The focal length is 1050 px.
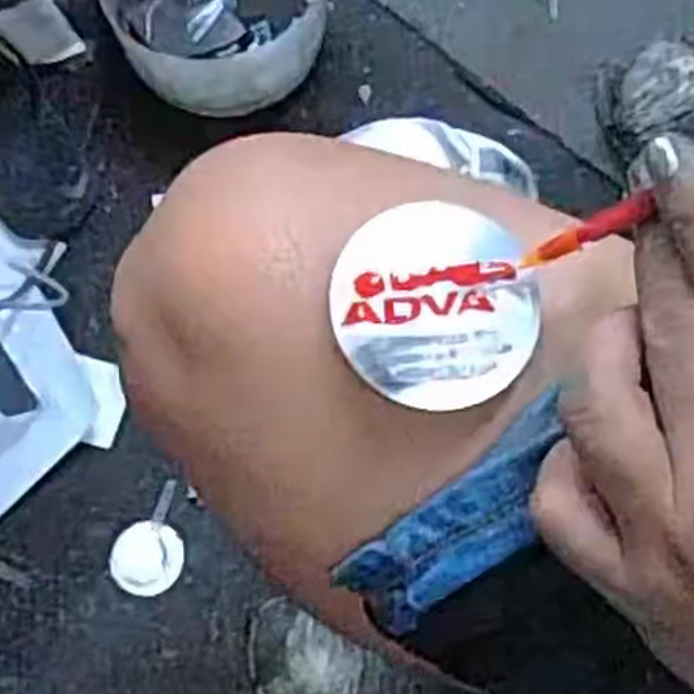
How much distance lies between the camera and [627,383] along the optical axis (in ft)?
0.832

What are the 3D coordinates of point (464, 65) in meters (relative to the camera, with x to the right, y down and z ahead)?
(0.092, -0.220, 0.806)

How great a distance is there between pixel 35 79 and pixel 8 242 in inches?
4.94

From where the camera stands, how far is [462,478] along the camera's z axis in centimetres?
29.7

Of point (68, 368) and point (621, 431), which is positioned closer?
point (621, 431)

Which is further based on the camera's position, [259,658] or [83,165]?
[83,165]

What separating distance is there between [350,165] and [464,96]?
48.7cm

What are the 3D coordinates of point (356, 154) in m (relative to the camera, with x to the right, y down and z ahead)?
(0.003, -0.064, 0.345)

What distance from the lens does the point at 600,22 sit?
0.814 meters

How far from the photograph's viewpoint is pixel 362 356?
282 millimetres

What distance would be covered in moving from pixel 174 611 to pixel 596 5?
0.556m

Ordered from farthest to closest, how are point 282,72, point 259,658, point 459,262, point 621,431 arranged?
1. point 282,72
2. point 259,658
3. point 459,262
4. point 621,431

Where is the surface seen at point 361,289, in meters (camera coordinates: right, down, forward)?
(0.004, -0.016, 0.287)

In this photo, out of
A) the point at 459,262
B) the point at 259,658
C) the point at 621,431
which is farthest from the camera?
the point at 259,658

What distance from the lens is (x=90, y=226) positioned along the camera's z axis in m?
0.776

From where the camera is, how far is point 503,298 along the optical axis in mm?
288

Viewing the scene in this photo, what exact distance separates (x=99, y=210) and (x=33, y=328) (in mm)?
97

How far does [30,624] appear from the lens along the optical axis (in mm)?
710

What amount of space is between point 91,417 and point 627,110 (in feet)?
1.448

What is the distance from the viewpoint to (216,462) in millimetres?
334

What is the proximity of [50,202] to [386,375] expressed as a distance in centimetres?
55.3

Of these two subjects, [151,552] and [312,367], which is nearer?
[312,367]

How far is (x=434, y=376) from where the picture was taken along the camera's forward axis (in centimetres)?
28.3
